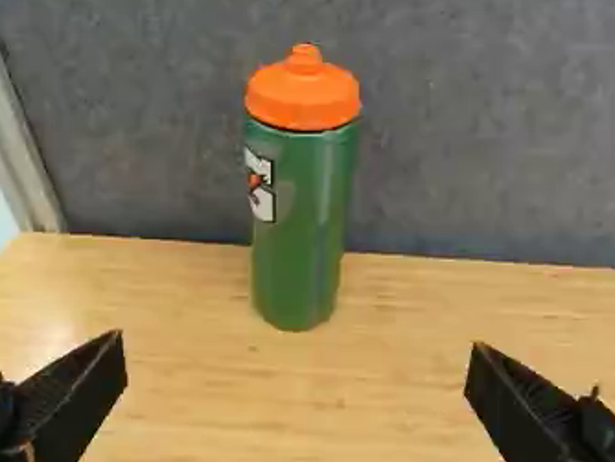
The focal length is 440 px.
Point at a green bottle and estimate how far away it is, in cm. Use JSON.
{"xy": [301, 98], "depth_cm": 24.9}
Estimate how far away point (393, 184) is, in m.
0.429
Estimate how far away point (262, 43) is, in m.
0.351
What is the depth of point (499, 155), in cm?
40.2
